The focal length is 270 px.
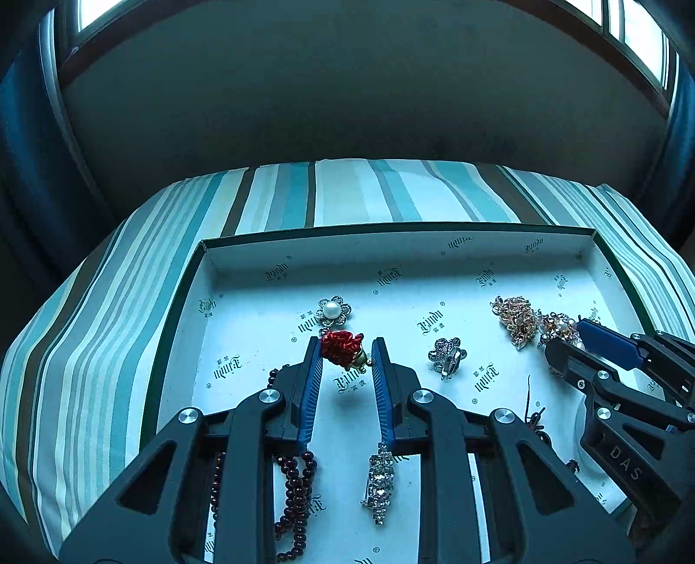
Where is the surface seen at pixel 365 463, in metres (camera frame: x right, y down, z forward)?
(0.009, 0.088, 0.106)

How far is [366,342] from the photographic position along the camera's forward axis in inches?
5.83

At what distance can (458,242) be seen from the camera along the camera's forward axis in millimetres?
170

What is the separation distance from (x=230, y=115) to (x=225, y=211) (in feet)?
1.053

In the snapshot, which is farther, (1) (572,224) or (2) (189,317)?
(1) (572,224)

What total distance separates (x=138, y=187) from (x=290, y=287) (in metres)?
0.653

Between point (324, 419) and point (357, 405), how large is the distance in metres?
0.018

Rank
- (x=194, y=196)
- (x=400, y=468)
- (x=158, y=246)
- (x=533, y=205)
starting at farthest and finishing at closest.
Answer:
(x=194, y=196) → (x=533, y=205) → (x=158, y=246) → (x=400, y=468)

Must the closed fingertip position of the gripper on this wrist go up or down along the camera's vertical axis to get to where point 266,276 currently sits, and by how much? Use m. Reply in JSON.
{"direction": "up", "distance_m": 0.038}

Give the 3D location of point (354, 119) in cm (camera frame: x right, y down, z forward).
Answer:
(1.5, -32.6, 47.0)

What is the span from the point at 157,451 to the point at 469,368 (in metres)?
0.148

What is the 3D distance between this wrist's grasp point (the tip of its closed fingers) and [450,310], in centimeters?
7.3

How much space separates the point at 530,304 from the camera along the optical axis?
0.488 feet

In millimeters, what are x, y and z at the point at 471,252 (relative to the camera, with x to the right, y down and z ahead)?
(89, -20, 176)

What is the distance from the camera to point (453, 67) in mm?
376

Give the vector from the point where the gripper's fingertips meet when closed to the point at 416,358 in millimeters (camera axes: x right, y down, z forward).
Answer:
(39, 8, 10)

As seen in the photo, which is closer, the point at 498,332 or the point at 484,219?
the point at 498,332

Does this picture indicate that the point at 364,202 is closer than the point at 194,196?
Yes

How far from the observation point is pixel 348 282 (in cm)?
17.5

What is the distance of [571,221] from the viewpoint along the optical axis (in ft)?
0.824

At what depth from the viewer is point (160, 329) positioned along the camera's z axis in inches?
6.53

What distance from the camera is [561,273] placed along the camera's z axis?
6.80 inches

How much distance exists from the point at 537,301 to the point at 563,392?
2.75 inches

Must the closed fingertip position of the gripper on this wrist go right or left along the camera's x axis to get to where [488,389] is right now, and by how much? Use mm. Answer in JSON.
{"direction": "right", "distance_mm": 79}

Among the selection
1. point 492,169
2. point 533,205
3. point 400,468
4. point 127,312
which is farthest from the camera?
point 492,169

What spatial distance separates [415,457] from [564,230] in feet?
0.660

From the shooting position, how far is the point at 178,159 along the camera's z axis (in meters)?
0.479
